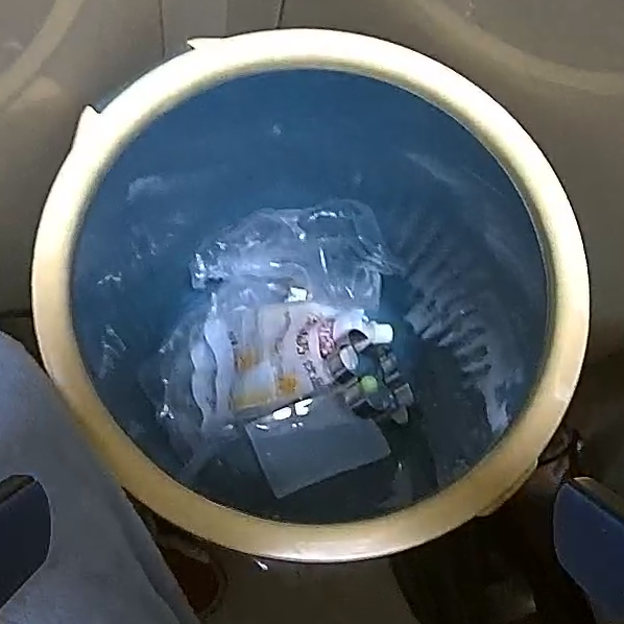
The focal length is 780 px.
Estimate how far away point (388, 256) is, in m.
0.587
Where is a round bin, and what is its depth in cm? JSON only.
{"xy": [240, 126], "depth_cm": 45.9}
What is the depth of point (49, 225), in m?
0.378
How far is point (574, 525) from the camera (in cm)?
12.9
